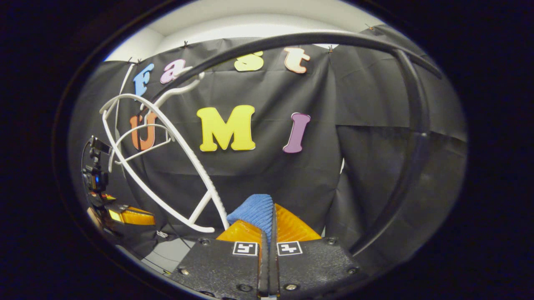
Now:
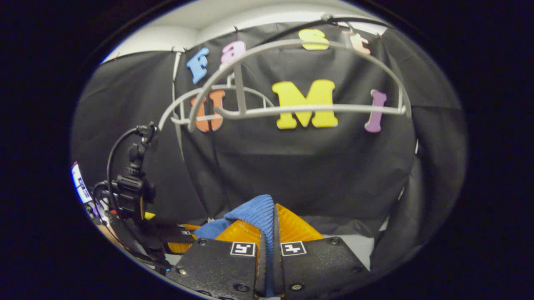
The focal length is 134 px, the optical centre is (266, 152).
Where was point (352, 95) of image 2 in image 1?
[272, 118]
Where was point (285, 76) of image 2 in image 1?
[211, 100]
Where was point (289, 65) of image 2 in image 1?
[217, 89]
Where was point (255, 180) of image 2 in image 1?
[187, 197]
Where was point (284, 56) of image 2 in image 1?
[214, 79]
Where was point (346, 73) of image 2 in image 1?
[270, 96]
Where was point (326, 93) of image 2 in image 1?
[245, 118]
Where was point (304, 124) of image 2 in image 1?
[224, 147]
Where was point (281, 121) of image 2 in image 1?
[203, 144]
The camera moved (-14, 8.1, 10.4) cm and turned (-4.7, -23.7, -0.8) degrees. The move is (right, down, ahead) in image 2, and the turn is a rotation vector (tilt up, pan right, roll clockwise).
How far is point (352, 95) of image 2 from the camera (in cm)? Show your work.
Same point in image 1: (272, 118)
Lens distortion: too large to triangulate
Depth ≈ 60.3 cm
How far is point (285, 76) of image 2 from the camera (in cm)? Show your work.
Same point in image 1: (211, 100)
Lens distortion: too large to triangulate
Depth ≈ 66.9 cm
